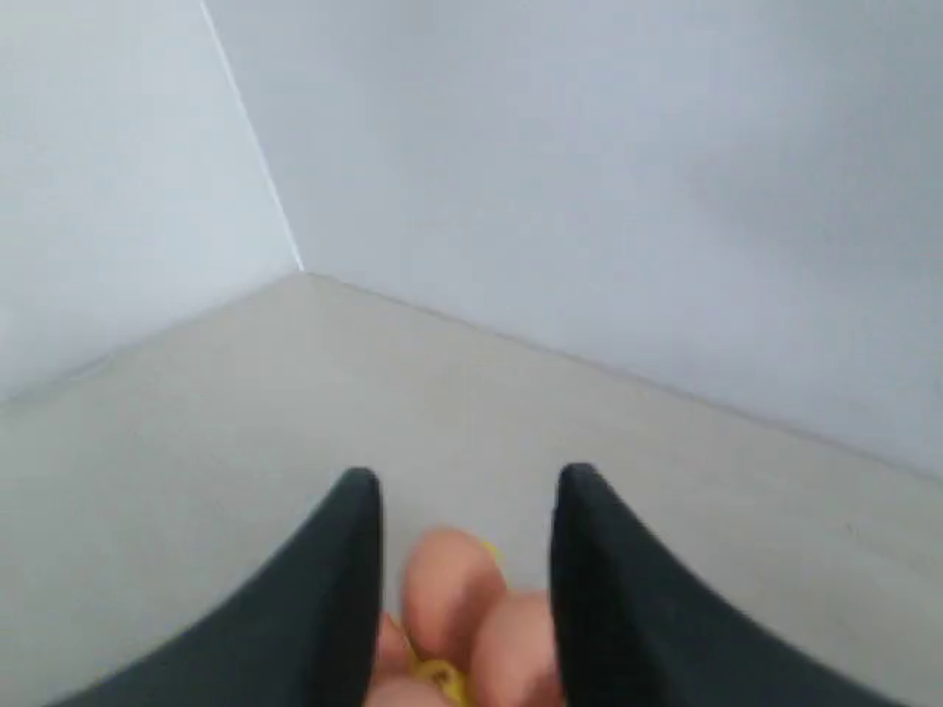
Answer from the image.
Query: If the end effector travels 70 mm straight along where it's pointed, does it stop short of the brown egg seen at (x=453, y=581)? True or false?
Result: True
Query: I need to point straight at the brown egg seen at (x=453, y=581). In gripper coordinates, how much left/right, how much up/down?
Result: Left: 4 mm; down: 110 mm
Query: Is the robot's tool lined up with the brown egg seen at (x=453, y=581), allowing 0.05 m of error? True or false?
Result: False
